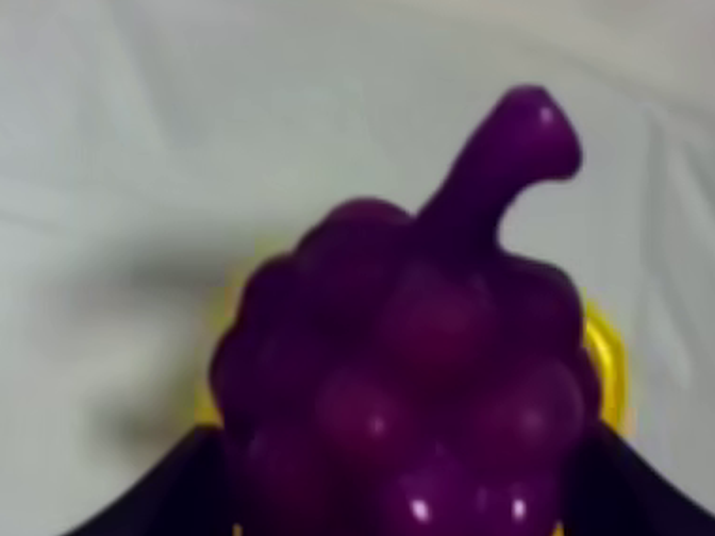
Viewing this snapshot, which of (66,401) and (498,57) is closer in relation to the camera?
(66,401)

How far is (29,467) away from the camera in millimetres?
339

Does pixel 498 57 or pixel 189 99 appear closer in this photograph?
pixel 189 99

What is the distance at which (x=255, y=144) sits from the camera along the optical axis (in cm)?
39.6

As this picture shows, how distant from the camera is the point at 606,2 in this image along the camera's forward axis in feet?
1.293

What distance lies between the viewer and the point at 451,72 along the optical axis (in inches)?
16.82

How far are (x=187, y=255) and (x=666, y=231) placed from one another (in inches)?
11.26

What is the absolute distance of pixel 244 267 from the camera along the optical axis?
0.380 metres

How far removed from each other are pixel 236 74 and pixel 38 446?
0.749 ft

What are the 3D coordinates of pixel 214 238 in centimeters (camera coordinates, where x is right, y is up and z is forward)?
(-7.5, 1.5, 38.1)

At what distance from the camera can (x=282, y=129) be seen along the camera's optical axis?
401mm

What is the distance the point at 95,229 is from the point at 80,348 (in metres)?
0.063

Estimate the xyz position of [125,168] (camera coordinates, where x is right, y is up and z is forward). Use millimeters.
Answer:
(-126, 53, 381)

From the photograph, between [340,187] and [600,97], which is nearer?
[340,187]

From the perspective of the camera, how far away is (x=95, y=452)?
1.138ft

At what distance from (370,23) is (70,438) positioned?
11.38 inches

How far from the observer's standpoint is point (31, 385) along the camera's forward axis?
34.8cm
